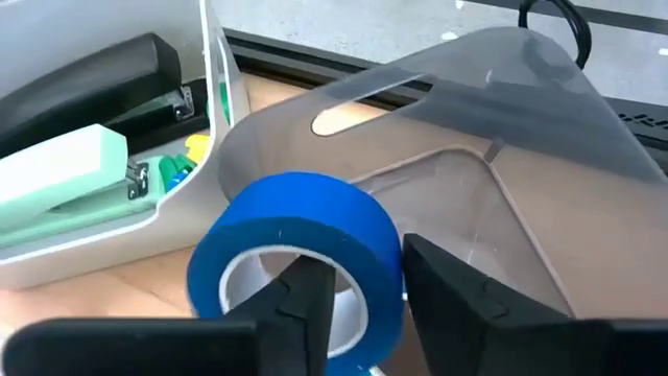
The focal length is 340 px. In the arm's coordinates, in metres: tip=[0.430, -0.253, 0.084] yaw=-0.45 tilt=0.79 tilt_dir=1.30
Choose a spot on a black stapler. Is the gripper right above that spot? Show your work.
Black stapler: at (89, 77)
Where the gripper would land: (366, 248)
Gap right in the picture ~ -0.150 m
Gap up in the picture ~ 0.103 m
Picture right, in the arm's axes = (cos(yaw), sin(yaw)) = (cos(-0.45), sin(-0.45)) = (0.900, -0.435)
Picture up, in the arm's axes = (-sin(yaw), cos(yaw)) = (0.435, 0.900)
Move = gap right * picture right + gap up * picture up = -0.150 * (0.900, -0.435) + 0.103 * (0.435, 0.900) = (-0.090, 0.158) m
New position = tip + move = (0.430, -0.253) + (-0.090, 0.158) = (0.340, -0.095) m
Length of the move = sqrt((-0.090)**2 + 0.158**2) = 0.182 m
Lined up (within 0.02 m)? 0.182 >= 0.02, so no
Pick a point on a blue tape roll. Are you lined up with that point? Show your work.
Blue tape roll: at (299, 251)
Where the gripper would land: (366, 248)
Gap right in the picture ~ -0.013 m
Gap up in the picture ~ -0.007 m
Picture right, in the arm's axes = (cos(yaw), sin(yaw)) = (cos(-0.45), sin(-0.45)) = (0.900, -0.435)
Picture up, in the arm's axes = (-sin(yaw), cos(yaw)) = (0.435, 0.900)
Move = gap right * picture right + gap up * picture up = -0.013 * (0.900, -0.435) + (-0.007) * (0.435, 0.900) = (-0.015, -0.001) m
New position = tip + move = (0.430, -0.253) + (-0.015, -0.001) = (0.415, -0.254) m
Length of the move = sqrt((-0.015)**2 + (-0.001)**2) = 0.015 m
Lined up (within 0.02 m)? 0.015 < 0.02, so yes
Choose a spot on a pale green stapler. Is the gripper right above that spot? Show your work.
Pale green stapler: at (73, 171)
Where the gripper would land: (366, 248)
Gap right in the picture ~ -0.146 m
Gap up in the picture ~ 0.048 m
Picture right, in the arm's axes = (cos(yaw), sin(yaw)) = (cos(-0.45), sin(-0.45)) = (0.900, -0.435)
Picture up, in the arm's axes = (-sin(yaw), cos(yaw)) = (0.435, 0.900)
Move = gap right * picture right + gap up * picture up = -0.146 * (0.900, -0.435) + 0.048 * (0.435, 0.900) = (-0.111, 0.107) m
New position = tip + move = (0.430, -0.253) + (-0.111, 0.107) = (0.319, -0.146) m
Length of the move = sqrt((-0.111)**2 + 0.107**2) = 0.154 m
Lined up (within 0.02 m)? 0.154 >= 0.02, so no
